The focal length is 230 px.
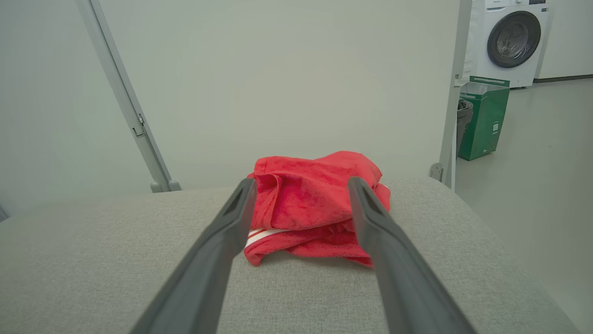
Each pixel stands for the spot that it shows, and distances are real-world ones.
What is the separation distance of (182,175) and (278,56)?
0.507 m

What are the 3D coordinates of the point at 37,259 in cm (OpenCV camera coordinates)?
(-43.9, 15.8, 37.0)

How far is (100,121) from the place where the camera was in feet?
2.311

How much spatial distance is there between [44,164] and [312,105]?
97.3 centimetres

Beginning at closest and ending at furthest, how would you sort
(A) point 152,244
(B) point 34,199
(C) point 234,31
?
(A) point 152,244
(C) point 234,31
(B) point 34,199

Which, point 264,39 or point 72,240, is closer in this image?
point 72,240

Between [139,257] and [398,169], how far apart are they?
25.40 inches

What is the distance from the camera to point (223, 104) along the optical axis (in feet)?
2.154

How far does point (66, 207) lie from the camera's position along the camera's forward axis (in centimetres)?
53.7

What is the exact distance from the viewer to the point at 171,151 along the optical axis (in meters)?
0.752

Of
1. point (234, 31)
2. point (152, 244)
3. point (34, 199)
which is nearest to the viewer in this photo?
point (152, 244)

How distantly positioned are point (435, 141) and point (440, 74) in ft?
0.573

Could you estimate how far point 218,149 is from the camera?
72.7cm

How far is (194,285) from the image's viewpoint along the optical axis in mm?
64

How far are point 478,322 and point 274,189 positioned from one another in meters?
0.235

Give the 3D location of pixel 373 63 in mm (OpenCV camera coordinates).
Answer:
(185, -248, 554)

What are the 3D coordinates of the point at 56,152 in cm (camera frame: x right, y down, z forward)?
(-82.3, -5.0, 76.5)

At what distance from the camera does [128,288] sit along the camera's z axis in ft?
0.921

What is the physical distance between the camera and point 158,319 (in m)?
0.055

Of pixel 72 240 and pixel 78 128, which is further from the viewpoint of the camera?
pixel 78 128

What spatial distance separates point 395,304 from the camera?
2.47 inches

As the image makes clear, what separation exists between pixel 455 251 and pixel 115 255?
0.454 m
